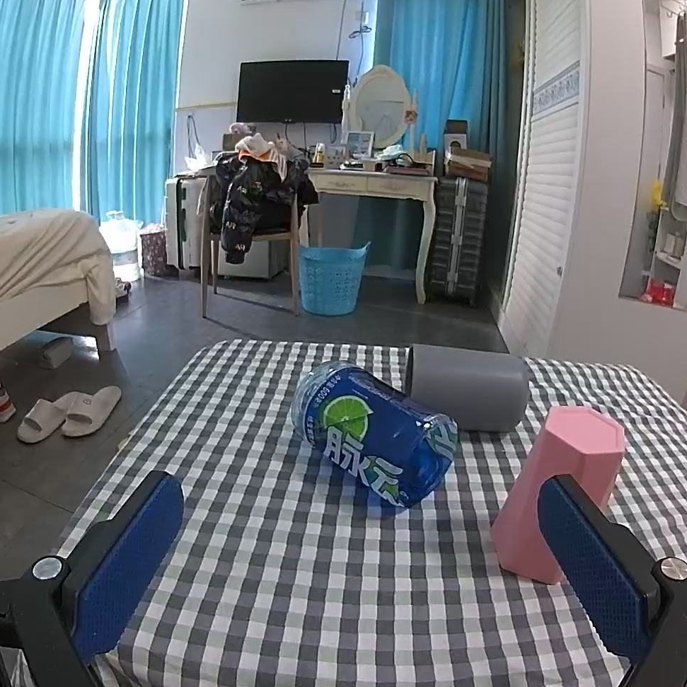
Input: To get to the blue basket @ [330, 272], does the blue bottle need to travel up or down in the frame?
A: up
B: down
Output: A
Input: Does the blue basket @ [330, 272] measure narrower than 0.2 metres?
A: No
B: Yes
Output: A
Input: Tell me whether the blue basket @ [330, 272] has to head closer to the camera or farther from the camera to reach the blue bottle.
A: closer
B: farther
Output: A
